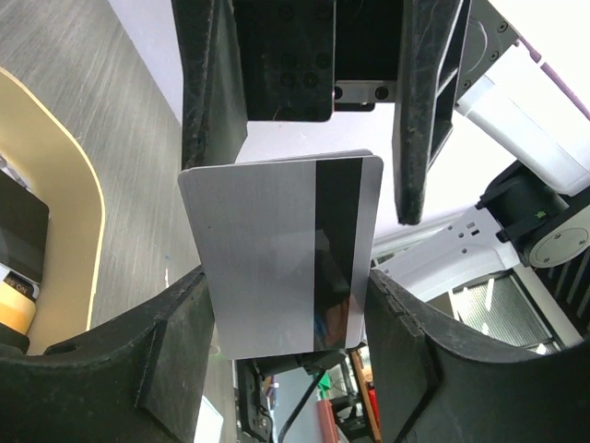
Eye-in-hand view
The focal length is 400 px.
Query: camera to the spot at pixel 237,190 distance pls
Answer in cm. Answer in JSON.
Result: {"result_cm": 10.8}
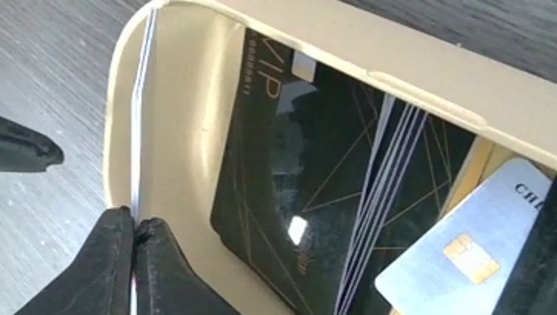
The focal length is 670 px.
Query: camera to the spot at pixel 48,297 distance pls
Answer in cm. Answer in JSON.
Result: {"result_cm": 9.2}
